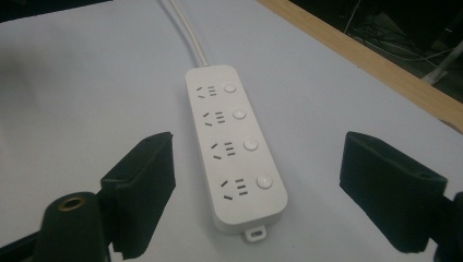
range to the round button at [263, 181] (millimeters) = 217
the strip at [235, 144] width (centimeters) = 6.6
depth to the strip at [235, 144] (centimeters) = 24.1
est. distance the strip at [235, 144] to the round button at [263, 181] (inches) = 1.9
